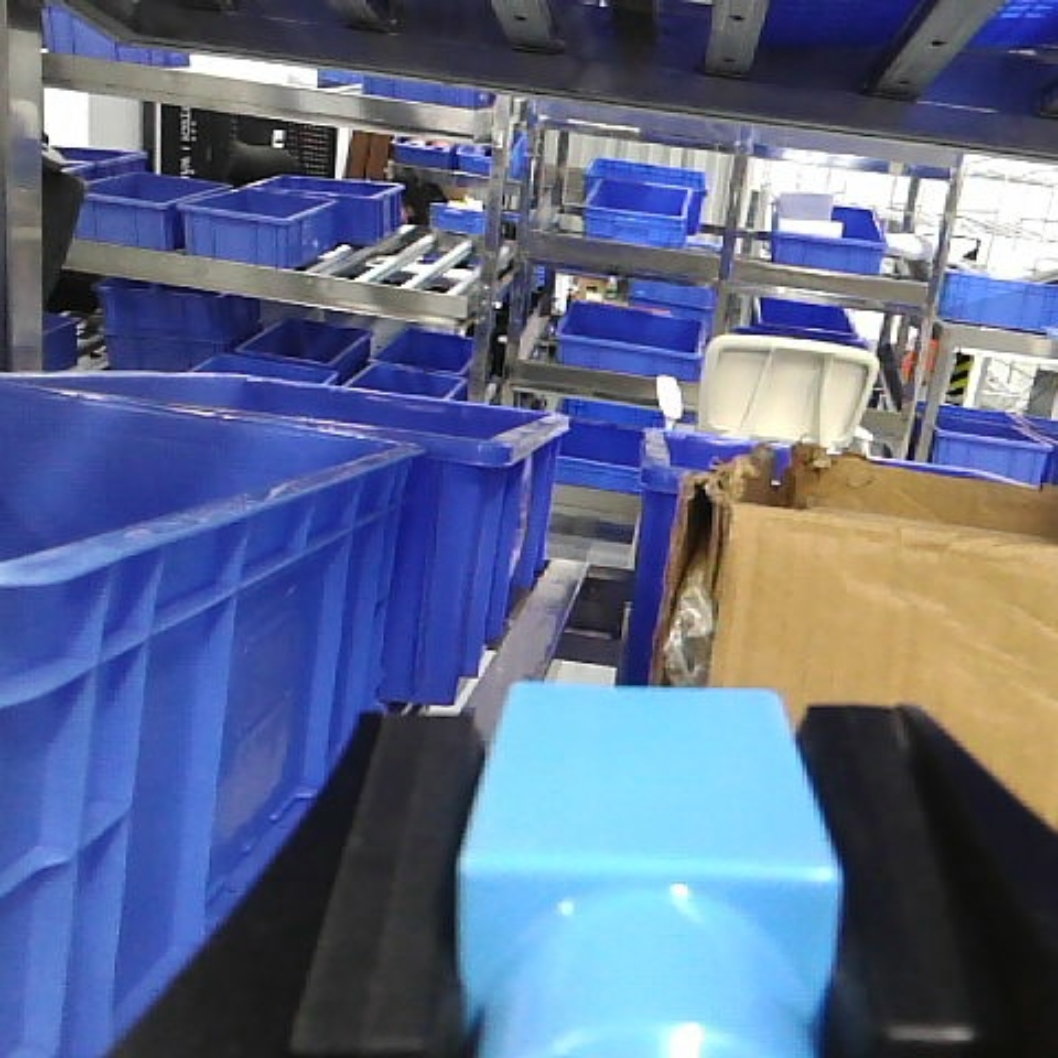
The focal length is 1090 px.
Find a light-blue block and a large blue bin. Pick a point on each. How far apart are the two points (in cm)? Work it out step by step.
Light-blue block: pixel (651, 871), depth ≈ 8.4 cm
Large blue bin: pixel (153, 649), depth ≈ 30.5 cm
Difference across the image ≈ 13.6 cm
Depth difference = 30.5 - 8.4 = 22.1 cm
Distance = sqrt(difference across the image^2 + depth difference^2) = sqrt(13.6^2 + 22.1^2) = 25.9 cm
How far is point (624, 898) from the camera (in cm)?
8.3
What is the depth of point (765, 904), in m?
0.083
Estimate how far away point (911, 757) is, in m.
0.105
